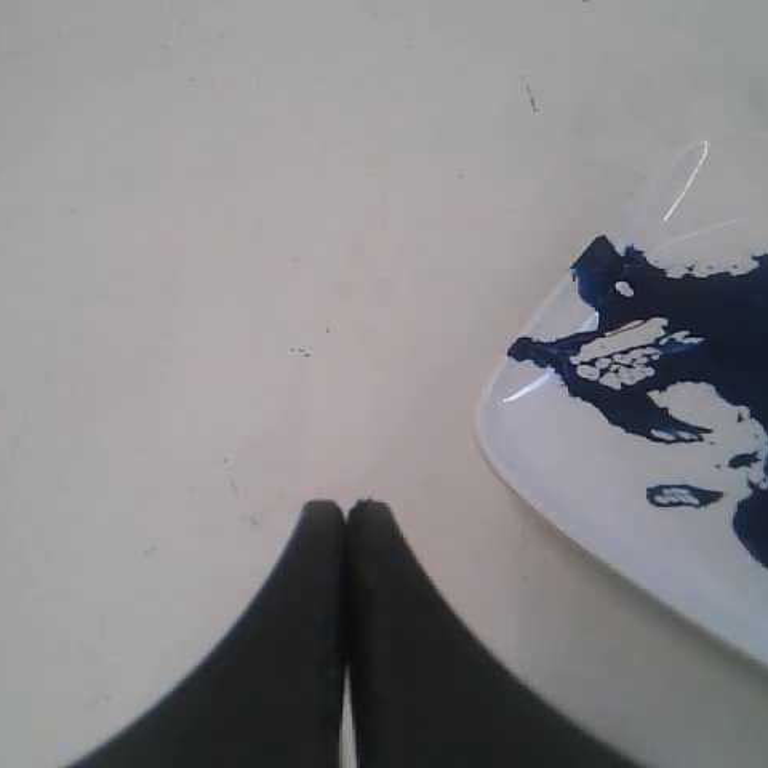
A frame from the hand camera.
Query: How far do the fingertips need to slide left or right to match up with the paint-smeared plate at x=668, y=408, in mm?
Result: right: 117 millimetres
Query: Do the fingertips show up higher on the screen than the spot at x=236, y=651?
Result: yes
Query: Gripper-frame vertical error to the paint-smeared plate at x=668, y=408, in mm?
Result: down: 48 millimetres
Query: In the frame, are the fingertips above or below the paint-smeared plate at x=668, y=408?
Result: below
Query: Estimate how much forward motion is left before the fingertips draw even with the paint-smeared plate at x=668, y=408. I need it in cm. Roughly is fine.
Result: 16 centimetres
